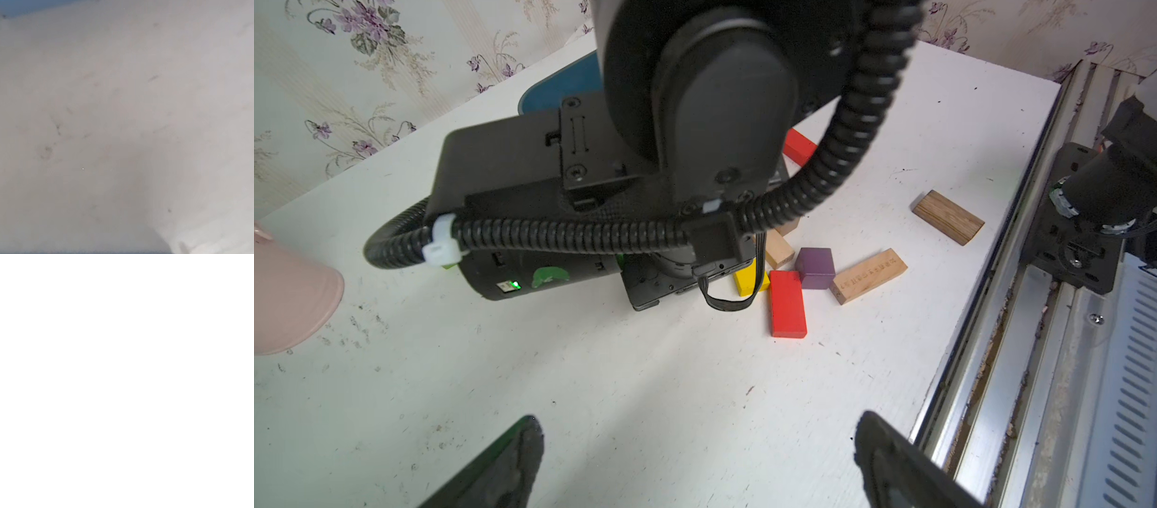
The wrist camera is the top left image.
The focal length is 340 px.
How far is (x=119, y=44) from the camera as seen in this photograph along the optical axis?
0.09 meters

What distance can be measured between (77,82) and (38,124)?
1.5 centimetres

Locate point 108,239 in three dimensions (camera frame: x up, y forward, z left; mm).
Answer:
(-30, 98, 6)

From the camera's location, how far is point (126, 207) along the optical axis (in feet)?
0.32

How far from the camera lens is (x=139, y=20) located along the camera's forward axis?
9.4 centimetres

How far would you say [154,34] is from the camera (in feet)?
0.31

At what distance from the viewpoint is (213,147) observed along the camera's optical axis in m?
0.10

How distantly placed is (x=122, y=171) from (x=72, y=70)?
0.03m

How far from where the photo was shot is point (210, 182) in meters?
0.10

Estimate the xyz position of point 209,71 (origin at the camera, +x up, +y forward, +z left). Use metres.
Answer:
(0.014, 0.098, -0.021)

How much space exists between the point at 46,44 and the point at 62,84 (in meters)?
0.01

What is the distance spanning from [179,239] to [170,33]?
2.11 inches

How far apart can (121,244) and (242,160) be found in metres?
0.04

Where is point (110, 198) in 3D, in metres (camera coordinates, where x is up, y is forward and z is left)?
(-0.019, 0.097, 0.005)

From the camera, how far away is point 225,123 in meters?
0.10

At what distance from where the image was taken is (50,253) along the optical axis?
0.09 m

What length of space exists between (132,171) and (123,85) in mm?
22

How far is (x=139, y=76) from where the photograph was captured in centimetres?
9.5
